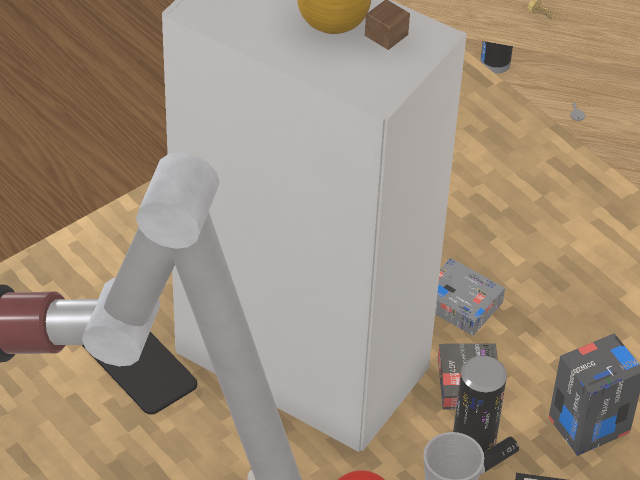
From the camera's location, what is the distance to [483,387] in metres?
2.28

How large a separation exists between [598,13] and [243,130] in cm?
150.8

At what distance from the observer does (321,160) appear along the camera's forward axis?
2061 mm

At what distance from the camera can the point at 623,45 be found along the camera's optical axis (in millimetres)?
3418

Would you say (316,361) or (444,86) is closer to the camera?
(444,86)

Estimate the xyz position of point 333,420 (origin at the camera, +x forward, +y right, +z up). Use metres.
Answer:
(2.365, 0.016, -0.215)

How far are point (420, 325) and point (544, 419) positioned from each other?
7.98 inches

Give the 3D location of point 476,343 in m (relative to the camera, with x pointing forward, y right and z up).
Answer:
(2.459, 0.194, -0.128)

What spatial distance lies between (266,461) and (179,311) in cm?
47.3

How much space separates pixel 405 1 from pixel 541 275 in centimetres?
102.5

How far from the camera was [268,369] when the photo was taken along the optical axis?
7.792ft

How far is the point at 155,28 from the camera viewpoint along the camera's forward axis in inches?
155.95

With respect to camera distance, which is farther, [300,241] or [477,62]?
[477,62]

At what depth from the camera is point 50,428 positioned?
2.39 meters

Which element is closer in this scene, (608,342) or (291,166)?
(291,166)

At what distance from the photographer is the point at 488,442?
2359mm

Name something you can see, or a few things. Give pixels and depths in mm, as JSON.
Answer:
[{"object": "cube", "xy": [387, 24], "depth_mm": 2011}, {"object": "can", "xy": [480, 400], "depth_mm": 2293}]

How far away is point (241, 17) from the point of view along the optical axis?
6.758 ft
